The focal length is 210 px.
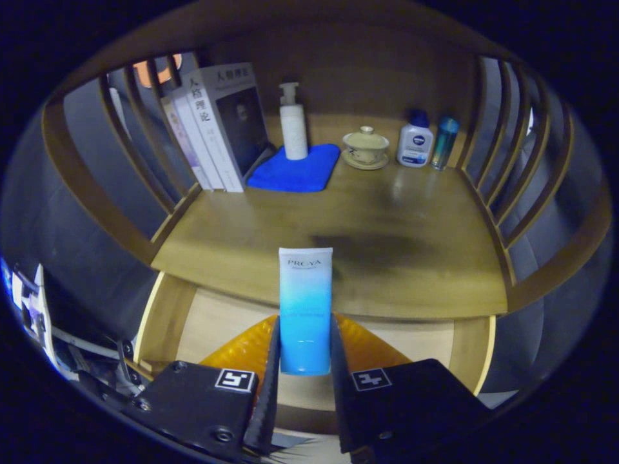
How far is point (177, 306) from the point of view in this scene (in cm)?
29.0

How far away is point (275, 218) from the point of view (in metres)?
0.296

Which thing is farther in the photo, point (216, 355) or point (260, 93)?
point (260, 93)

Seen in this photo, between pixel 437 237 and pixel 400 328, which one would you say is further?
pixel 400 328

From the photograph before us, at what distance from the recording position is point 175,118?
0.715ft

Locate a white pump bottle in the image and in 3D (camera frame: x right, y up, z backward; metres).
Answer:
[294, 126], at (-0.027, 0.216, -0.325)

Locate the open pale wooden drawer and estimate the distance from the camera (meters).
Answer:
[213, 323], 0.310 meters

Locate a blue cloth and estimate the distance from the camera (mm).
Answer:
[296,171], 343 mm

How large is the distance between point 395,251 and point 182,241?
306mm

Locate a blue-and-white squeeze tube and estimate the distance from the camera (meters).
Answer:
(305, 303), 0.123 meters

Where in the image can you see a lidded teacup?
(365, 147)

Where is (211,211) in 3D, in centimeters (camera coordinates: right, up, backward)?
(-16.3, 4.0, -32.0)

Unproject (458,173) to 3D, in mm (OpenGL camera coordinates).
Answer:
(325, 147, -347)

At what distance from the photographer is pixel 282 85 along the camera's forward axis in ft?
0.876

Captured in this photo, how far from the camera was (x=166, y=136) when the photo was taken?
0.240 metres

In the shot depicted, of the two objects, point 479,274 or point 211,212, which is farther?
point 211,212

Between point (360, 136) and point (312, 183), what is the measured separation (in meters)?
0.136

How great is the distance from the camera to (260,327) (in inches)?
4.51

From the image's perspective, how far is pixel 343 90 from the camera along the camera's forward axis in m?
0.281

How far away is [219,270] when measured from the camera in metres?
0.241

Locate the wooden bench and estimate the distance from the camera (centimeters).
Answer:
(373, 245), 25.0 centimeters

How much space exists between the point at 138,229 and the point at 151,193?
0.223 feet

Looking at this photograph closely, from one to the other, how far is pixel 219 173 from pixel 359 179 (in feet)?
0.789
